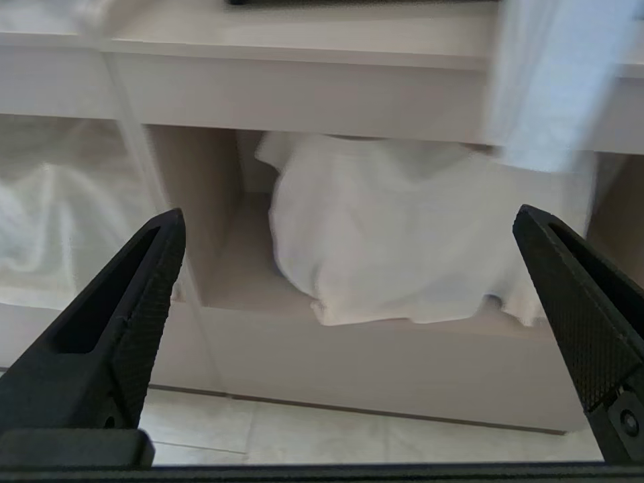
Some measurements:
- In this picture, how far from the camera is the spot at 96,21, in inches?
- That's 17.5 inches.
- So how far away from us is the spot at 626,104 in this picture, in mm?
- The camera is 450 millimeters from the spot at 626,104.
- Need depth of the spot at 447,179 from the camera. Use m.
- Estimated at 0.664 meters.
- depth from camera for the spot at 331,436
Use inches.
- 40.9 inches from the camera.
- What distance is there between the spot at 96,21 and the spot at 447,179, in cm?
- About 49.2 centimeters.
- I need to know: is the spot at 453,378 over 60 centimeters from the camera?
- yes
